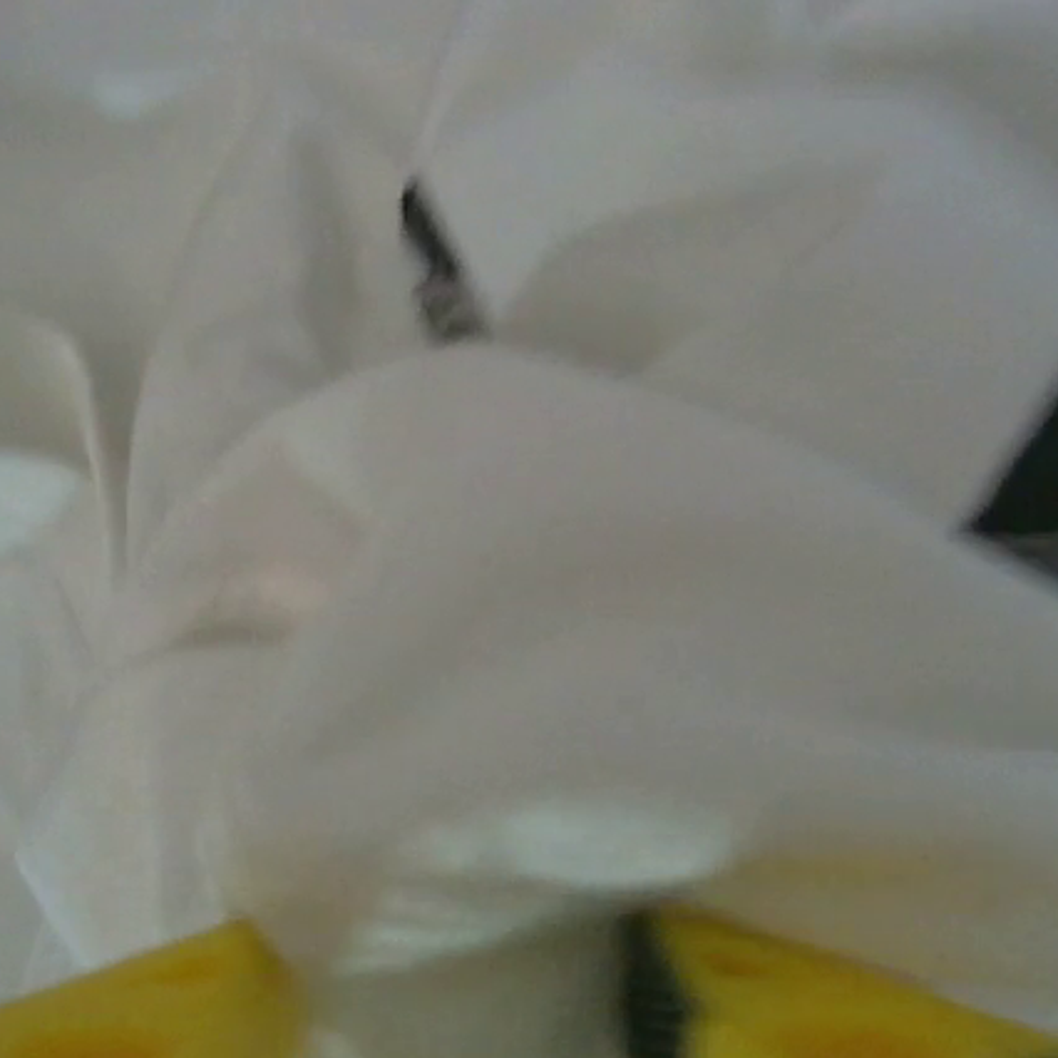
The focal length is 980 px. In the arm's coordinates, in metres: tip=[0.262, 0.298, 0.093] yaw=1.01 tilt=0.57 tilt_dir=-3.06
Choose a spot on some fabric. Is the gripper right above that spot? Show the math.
Fabric: pixel (483, 609)
Going straight down, the gripper lands at: (461, 967)
Gap right in the image ≈ 0.001 m
Gap up in the image ≈ 0.034 m
Image right, in the arm's axes = (cos(yaw), sin(yaw)) = (cos(1.01), sin(1.01)) = (0.532, 0.847)
Image up, in the arm's axes = (-sin(yaw), cos(yaw)) = (-0.847, 0.532)
Move = gap right * image right + gap up * image up = 0.001 * (0.532, 0.847) + 0.034 * (-0.847, 0.532) = (-0.028, 0.019) m
Goal = tip + move = (0.262, 0.298) + (-0.028, 0.019) = (0.234, 0.317) m
Distance to move = sqrt((-0.028)^2 + 0.019^2) = 0.034 m
Lined up (within 0.02 m)? 0.034 >= 0.02, so no
